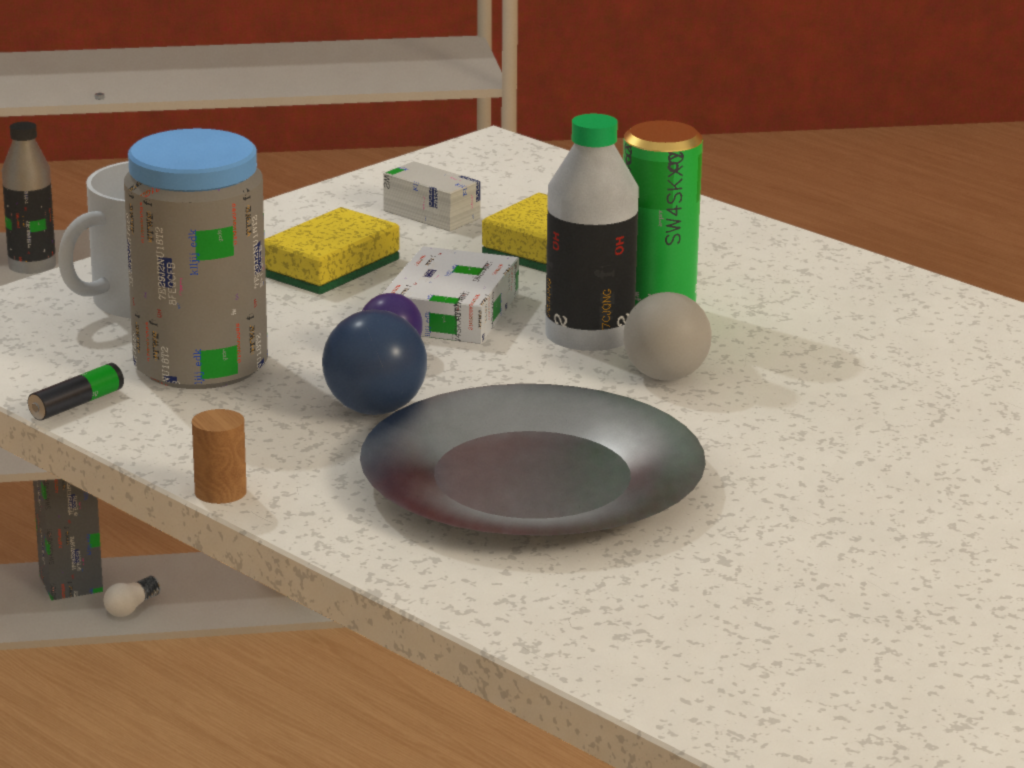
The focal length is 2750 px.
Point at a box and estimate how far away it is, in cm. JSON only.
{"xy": [431, 196], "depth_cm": 203.9}
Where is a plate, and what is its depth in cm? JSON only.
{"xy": [532, 459], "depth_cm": 168.2}
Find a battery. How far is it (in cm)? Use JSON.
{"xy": [75, 391], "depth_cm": 174.3}
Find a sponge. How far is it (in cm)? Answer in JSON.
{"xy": [331, 250], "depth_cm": 192.9}
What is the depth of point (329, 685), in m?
3.230
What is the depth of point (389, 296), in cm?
181.5
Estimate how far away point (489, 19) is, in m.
3.266
